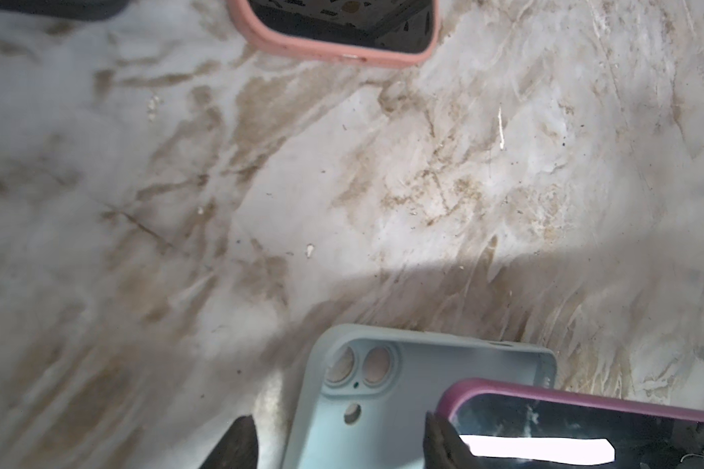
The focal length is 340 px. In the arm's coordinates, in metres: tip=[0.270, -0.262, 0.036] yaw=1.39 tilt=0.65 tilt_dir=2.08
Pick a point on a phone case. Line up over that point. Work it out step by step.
Phone case: at (352, 464)
Spot straight below the gripper: (297, 394)
Gap right in the image ≈ 0.022 m
Gap up in the image ≈ -0.032 m
Image right, in the arm's axes = (cos(yaw), sin(yaw)) = (cos(1.39), sin(1.39)) = (0.180, 0.984)
Image up, in the arm's axes = (-sin(yaw), cos(yaw)) = (-0.984, 0.180)
Move = gap right * image right + gap up * image up = 0.022 * (0.180, 0.984) + (-0.032) * (-0.984, 0.180) = (0.035, 0.016) m
New position = tip + move = (0.270, -0.262) + (0.035, 0.016) = (0.305, -0.246) m
Length of the move = sqrt(0.035^2 + 0.016^2) = 0.038 m
Lined up before the move (within 0.02 m)? 0.038 >= 0.02, so no
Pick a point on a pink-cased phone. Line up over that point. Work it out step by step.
Pink-cased phone: at (271, 41)
Spot straight below the gripper: (297, 394)
Gap right in the image ≈ -0.012 m
Gap up in the image ≈ 0.104 m
Image right, in the arm's axes = (cos(yaw), sin(yaw)) = (cos(1.39), sin(1.39)) = (0.180, 0.984)
Image up, in the arm's axes = (-sin(yaw), cos(yaw)) = (-0.984, 0.180)
Move = gap right * image right + gap up * image up = -0.012 * (0.180, 0.984) + 0.104 * (-0.984, 0.180) = (-0.104, 0.007) m
New position = tip + move = (0.270, -0.262) + (-0.104, 0.007) = (0.166, -0.255) m
Length of the move = sqrt((-0.104)^2 + 0.007^2) = 0.104 m
Lined up before the move (within 0.02 m)? 0.104 >= 0.02, so no
